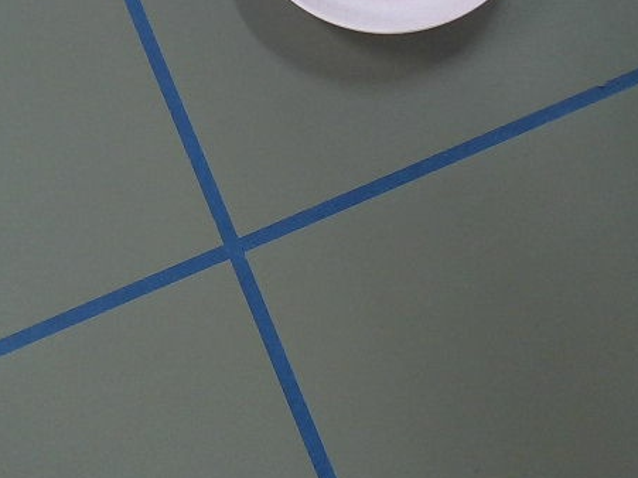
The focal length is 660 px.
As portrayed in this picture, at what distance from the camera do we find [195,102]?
0.445 meters

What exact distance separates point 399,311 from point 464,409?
0.233ft

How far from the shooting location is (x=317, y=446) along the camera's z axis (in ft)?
1.331

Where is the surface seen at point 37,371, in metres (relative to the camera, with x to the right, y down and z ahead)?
(-0.177, 0.083, 0.418)

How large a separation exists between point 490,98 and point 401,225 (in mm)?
107

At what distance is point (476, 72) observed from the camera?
443 mm

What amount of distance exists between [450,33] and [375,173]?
113mm

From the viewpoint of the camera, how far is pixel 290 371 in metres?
0.414

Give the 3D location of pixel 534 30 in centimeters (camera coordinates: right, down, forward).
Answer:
(14.8, -14.4, 44.6)

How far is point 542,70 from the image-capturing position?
0.442 meters

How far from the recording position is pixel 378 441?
0.405m

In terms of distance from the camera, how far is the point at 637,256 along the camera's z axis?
1.376ft

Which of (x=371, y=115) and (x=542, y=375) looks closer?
(x=542, y=375)

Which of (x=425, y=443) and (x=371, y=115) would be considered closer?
(x=425, y=443)

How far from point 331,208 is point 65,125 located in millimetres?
189

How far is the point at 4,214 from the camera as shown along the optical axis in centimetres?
43.5

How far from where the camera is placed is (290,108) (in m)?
0.442

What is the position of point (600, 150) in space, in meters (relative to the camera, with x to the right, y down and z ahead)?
(0.187, -0.059, 0.431)

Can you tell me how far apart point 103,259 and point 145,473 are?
0.444 ft

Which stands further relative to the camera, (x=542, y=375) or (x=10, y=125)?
(x=10, y=125)

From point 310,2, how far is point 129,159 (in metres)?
0.161
